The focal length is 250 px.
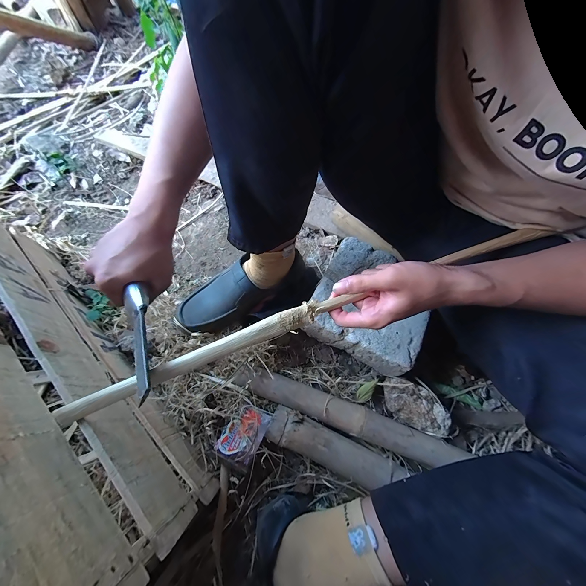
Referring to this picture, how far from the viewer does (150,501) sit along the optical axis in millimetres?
236

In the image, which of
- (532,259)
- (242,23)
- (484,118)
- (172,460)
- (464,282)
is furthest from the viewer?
(172,460)

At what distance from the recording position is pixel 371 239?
511 mm

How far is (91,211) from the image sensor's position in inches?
24.79

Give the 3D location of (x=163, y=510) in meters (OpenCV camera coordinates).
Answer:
(-0.126, 0.213, 0.242)

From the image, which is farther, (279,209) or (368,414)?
(368,414)

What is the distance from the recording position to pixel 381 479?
374 mm

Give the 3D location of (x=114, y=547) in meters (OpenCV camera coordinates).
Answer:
(-0.125, 0.179, 0.174)

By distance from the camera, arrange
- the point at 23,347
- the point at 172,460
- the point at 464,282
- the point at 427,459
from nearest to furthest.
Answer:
1. the point at 464,282
2. the point at 172,460
3. the point at 427,459
4. the point at 23,347

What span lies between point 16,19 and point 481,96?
4.026 feet

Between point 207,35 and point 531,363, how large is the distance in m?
0.417

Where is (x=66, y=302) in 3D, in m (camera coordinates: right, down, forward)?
(-0.391, 0.017, 0.427)

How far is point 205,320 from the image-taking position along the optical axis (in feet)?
1.492

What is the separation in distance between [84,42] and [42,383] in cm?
109.9

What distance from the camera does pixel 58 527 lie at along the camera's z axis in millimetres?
154

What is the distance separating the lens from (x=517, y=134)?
179 mm

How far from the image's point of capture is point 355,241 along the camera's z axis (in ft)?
1.569

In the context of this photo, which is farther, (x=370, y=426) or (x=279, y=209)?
(x=370, y=426)

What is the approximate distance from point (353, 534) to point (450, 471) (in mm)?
148

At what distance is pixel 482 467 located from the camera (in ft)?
1.022

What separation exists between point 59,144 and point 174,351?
0.721 metres

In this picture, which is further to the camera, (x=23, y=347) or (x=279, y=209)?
(x=23, y=347)

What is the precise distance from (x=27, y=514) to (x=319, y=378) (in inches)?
14.98
